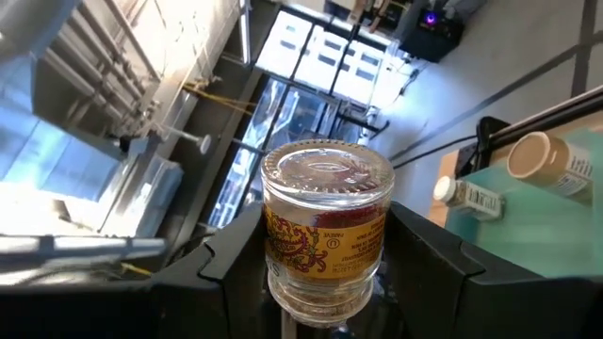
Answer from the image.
Q: If a second camera were placed far out along the first camera's view direction, facing back at it, which object would it see as closer, the spice jar at (549,164) or the small jar at (467,198)?
A: the small jar
Q: Relative to the spice jar at (549,164), is steering to the left a move toward or away from it?
A: away from
Q: If a grayscale depth render shows close things white and distant things black, which would be whiter, the small jar at (467,198) or the spice jar at (549,164)?
A: the spice jar
Q: If the image were mirrored left to right before planning, on which side, left or right, would the small jar at (467,198) appear?
A: left
